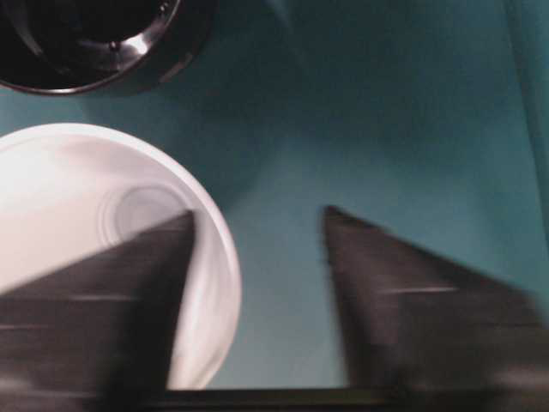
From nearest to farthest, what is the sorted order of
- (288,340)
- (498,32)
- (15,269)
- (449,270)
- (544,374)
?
(544,374)
(449,270)
(15,269)
(498,32)
(288,340)

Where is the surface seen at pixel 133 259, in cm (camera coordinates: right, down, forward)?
(-2.6, 0.9, 10.6)

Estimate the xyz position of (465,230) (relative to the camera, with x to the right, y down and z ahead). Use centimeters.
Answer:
(7.3, 0.6, 21.1)

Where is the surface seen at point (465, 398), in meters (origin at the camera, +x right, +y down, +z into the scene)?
(0.025, 0.024, 0.071)

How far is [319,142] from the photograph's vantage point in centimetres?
20.6

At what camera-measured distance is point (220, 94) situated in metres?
0.20

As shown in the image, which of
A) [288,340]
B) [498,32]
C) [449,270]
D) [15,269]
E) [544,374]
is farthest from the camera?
[288,340]

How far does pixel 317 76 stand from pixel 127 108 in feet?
0.23

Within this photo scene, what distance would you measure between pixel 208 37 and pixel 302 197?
0.07 metres

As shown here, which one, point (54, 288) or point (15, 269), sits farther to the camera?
point (15, 269)

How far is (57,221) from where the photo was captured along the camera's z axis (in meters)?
0.18

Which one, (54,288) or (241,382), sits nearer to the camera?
(54,288)

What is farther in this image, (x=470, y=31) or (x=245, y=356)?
(x=245, y=356)

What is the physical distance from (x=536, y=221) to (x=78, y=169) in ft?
0.54

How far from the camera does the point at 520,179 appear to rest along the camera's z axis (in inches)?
8.13

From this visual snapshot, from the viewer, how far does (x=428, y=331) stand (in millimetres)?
81

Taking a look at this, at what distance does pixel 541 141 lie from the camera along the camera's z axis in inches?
8.03

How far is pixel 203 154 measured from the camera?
20.8 cm

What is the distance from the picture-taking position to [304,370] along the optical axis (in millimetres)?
223

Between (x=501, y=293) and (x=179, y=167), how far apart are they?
0.08 meters

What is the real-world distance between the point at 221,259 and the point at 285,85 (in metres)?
0.08

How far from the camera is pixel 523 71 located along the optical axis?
0.20m

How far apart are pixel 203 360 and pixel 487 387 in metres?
0.10
